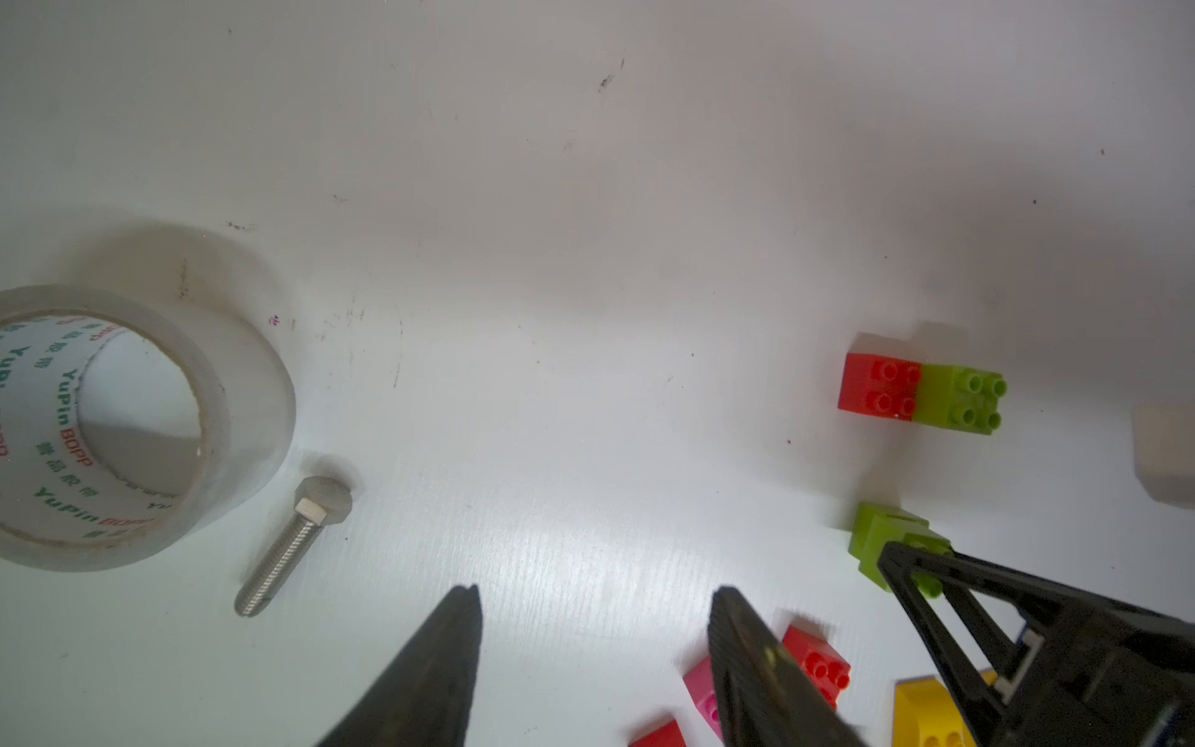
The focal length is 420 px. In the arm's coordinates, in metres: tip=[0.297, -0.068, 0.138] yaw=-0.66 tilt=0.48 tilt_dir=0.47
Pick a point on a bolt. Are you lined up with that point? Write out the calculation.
Bolt: at (321, 496)
Going straight down, the gripper lands at: (542, 466)
Gap right in the picture ≈ -0.101 m
Gap up in the picture ≈ -0.004 m
Picture right, in the arm's axes = (cos(yaw), sin(yaw)) = (cos(-0.66), sin(-0.66)) = (0.790, -0.613)
Picture up, in the arm's axes = (-sin(yaw), cos(yaw)) = (0.613, 0.790)
Move = gap right · picture right + gap up · picture up = -0.101 · (0.790, -0.613) + (-0.004) · (0.613, 0.790) = (-0.082, 0.059) m
Target = tip + move = (0.297, -0.068) + (-0.082, 0.059) = (0.215, -0.009) m
Distance to move = √((-0.082)² + 0.059²) = 0.101 m
Lined up (within 0.02 m)? 0.101 ≥ 0.02, so no
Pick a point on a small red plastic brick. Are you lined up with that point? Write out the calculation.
Small red plastic brick: at (881, 380)
Going straight down, the gripper lands at: (542, 466)
Gap right in the picture ≈ 0.186 m
Gap up in the picture ≈ 0.041 m
Picture right, in the arm's axes = (cos(yaw), sin(yaw)) = (cos(-0.66), sin(-0.66)) = (0.790, -0.613)
Picture up, in the arm's axes = (-sin(yaw), cos(yaw)) = (0.613, 0.790)
Move = gap right · picture right + gap up · picture up = 0.186 · (0.790, -0.613) + 0.041 · (0.613, 0.790) = (0.172, -0.082) m
Target = tip + move = (0.297, -0.068) + (0.172, -0.082) = (0.469, -0.150) m
Distance to move = √(0.172² + (-0.082)²) = 0.191 m
Lined up (within 0.02 m)? 0.191 ≥ 0.02, so no
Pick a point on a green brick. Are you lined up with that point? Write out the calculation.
Green brick: at (960, 393)
Going straight down, the gripper lands at: (542, 466)
Gap right in the picture ≈ 0.220 m
Gap up in the picture ≈ 0.034 m
Picture right, in the arm's axes = (cos(yaw), sin(yaw)) = (cos(-0.66), sin(-0.66)) = (0.790, -0.613)
Picture up, in the arm's axes = (-sin(yaw), cos(yaw)) = (0.613, 0.790)
Move = gap right · picture right + gap up · picture up = 0.220 · (0.790, -0.613) + 0.034 · (0.613, 0.790) = (0.195, -0.108) m
Target = tip + move = (0.297, -0.068) + (0.195, -0.108) = (0.492, -0.176) m
Distance to move = √(0.195² + (-0.108)²) = 0.223 m
Lined up (within 0.02 m)? 0.223 ≥ 0.02, so no
